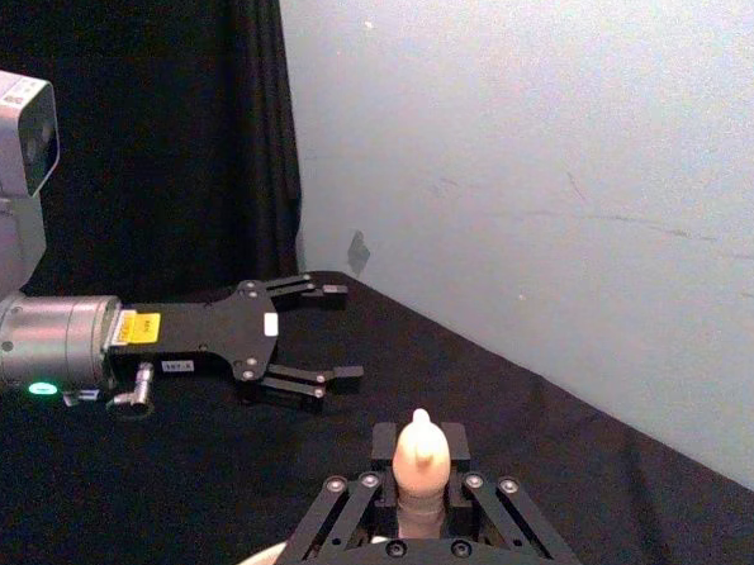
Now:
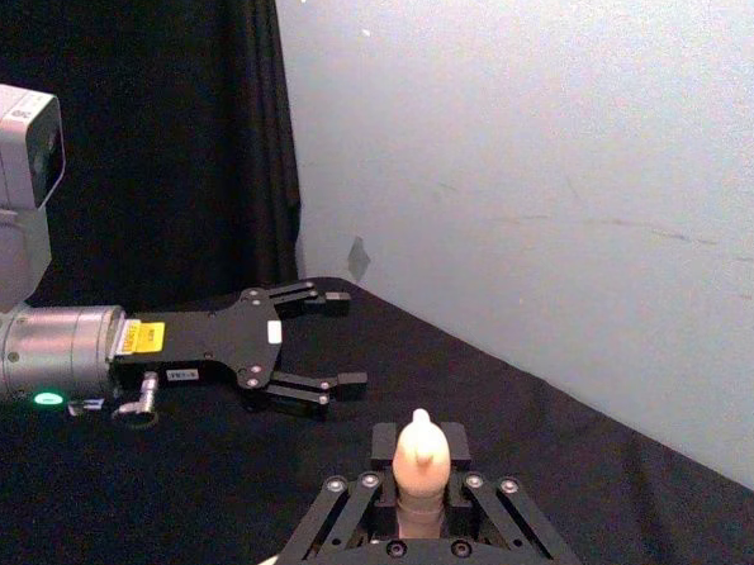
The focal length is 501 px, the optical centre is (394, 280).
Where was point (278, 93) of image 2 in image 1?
[279, 85]
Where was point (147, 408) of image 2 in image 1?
[142, 399]
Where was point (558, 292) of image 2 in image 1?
[557, 288]
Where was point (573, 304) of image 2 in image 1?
[573, 301]
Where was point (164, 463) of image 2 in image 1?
[159, 454]
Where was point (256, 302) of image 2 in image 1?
[253, 294]
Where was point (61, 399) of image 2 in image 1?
[56, 389]
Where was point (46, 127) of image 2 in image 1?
[39, 113]
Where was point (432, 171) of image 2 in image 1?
[433, 166]
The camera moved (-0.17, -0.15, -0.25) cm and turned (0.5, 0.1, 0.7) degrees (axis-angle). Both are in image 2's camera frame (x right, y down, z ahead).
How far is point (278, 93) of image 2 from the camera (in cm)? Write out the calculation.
Match in image 1: (279, 85)
Lens distortion: small
Without the rotation = (279, 85) rotated by (-0.5, -0.1, -0.7) degrees = (276, 91)
Disparity in x = 276 - 278 = -2 px, too small to triangulate
Depth by eye: about 88.0 cm
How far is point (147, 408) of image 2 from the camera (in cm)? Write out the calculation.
Match in image 1: (142, 399)
Lens distortion: small
Without the rotation = (142, 399) rotated by (-0.5, -0.1, -0.7) degrees = (142, 407)
Disparity in x = 142 - 147 = -5 px, too small to triangulate
Depth by eye: about 27.7 cm
